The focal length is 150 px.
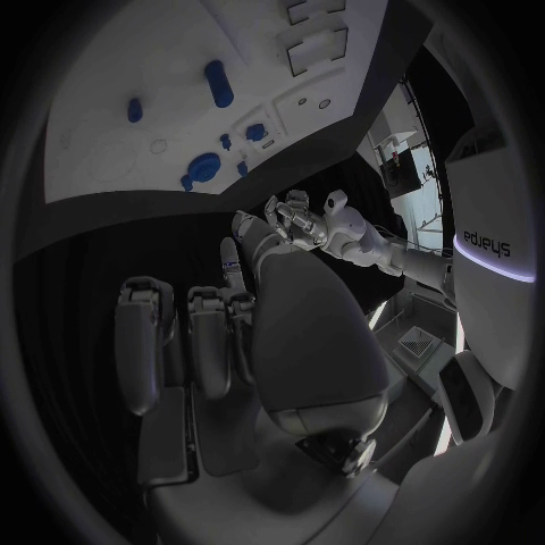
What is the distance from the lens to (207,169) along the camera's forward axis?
0.771 ft

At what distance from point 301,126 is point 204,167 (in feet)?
0.66

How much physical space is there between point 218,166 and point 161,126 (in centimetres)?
13.9

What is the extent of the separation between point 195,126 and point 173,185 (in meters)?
0.13

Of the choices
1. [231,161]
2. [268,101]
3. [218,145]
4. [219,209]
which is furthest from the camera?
[219,209]

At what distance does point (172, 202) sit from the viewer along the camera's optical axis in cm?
30.4

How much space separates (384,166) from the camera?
3.957 feet

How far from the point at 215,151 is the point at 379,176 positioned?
5.567ft

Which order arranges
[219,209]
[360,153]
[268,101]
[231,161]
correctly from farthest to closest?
[360,153], [219,209], [231,161], [268,101]

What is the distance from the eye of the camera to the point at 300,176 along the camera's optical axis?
630 millimetres

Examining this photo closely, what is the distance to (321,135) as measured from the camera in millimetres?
327

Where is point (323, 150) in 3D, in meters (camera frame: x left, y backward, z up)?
(-0.180, -0.428, 0.324)

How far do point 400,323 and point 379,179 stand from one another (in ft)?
8.76

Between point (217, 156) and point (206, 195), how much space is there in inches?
6.90

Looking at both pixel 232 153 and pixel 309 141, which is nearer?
pixel 232 153

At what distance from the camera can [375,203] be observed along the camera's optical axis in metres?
1.24

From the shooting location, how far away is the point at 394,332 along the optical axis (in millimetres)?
2360

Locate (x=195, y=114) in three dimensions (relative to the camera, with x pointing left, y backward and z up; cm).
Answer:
(8.9, -13.3, 15.3)

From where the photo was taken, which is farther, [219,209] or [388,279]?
[388,279]

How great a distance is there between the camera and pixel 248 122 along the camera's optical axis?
0.18 meters

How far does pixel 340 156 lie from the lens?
0.54 metres

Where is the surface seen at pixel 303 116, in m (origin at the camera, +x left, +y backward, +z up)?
(-0.063, -0.217, 0.225)

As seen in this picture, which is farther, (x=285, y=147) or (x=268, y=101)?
(x=285, y=147)
